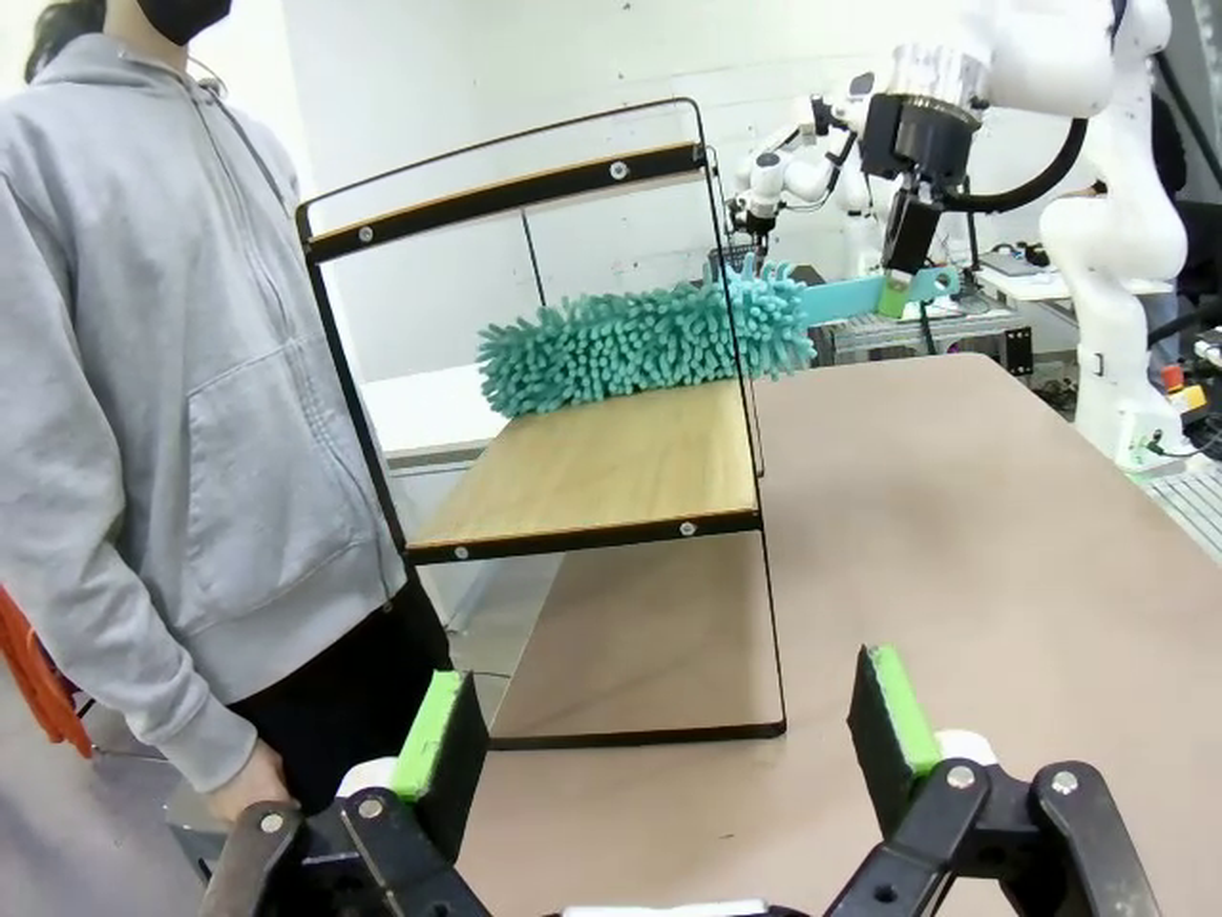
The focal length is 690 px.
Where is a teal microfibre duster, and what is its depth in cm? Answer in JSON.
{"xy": [596, 348], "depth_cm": 58.1}
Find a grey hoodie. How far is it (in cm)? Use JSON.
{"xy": [193, 530], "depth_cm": 49.8}
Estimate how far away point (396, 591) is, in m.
0.68
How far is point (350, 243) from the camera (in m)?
0.32
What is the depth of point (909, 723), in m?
0.11
